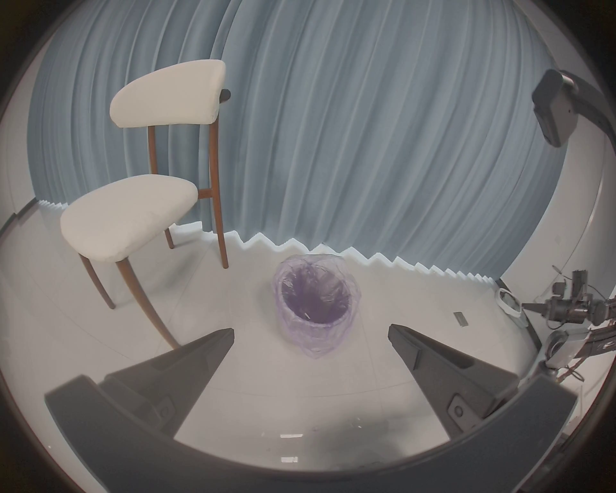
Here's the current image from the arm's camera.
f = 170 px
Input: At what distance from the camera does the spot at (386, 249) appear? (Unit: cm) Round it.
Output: 109 cm
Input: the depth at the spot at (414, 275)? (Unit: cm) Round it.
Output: 109 cm
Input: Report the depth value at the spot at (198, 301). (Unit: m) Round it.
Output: 0.59 m
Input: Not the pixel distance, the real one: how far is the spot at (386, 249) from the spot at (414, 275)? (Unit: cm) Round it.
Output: 31 cm
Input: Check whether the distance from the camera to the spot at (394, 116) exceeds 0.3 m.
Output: yes
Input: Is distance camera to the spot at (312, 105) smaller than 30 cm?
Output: no
